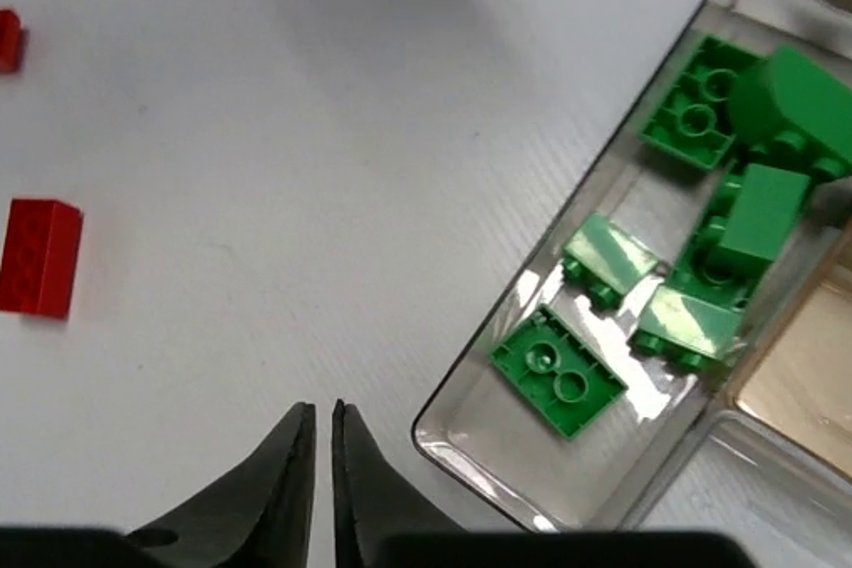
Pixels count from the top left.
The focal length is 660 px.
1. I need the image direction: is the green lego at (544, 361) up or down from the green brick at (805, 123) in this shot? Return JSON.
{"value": "down"}
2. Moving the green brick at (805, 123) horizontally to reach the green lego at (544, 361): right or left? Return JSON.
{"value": "left"}
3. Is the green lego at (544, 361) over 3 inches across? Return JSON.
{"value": false}
